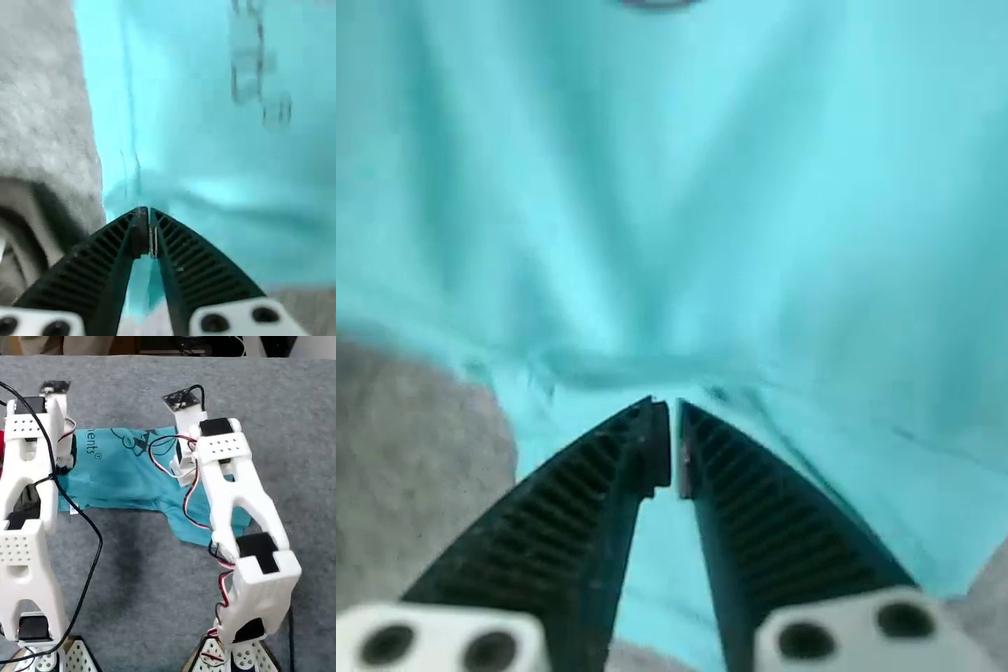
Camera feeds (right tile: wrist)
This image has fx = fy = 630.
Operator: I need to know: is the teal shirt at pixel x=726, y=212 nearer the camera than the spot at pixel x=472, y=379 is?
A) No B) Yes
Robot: B
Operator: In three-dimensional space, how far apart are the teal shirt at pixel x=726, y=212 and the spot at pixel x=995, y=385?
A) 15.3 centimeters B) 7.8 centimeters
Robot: B
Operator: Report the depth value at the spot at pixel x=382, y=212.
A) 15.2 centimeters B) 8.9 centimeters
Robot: A
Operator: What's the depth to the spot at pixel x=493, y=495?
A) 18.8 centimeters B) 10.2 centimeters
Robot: A
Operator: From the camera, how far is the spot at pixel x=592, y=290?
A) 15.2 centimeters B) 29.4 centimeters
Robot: A
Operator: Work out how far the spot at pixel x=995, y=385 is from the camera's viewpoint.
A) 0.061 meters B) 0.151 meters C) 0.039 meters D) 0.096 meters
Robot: B
